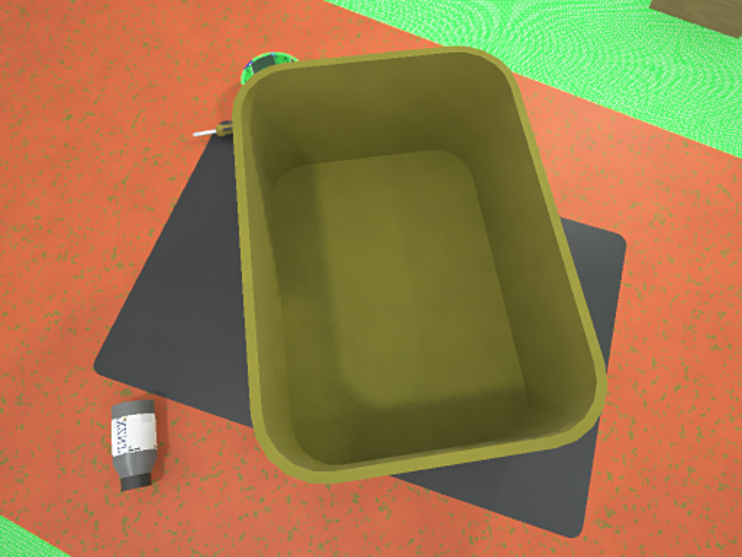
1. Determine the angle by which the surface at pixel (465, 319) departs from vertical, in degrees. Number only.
90
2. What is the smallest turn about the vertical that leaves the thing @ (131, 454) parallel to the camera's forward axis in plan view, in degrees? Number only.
15
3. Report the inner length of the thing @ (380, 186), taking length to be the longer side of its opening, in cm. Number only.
39.3
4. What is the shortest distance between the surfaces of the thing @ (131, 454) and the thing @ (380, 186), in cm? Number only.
13.9
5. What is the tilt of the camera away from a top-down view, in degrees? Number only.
20
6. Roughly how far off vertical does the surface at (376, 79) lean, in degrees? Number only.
0
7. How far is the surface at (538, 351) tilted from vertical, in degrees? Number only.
0
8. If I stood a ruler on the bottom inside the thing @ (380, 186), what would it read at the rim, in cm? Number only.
17.8
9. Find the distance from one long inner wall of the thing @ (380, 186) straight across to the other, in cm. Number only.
27.7
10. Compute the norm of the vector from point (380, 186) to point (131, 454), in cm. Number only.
43.6
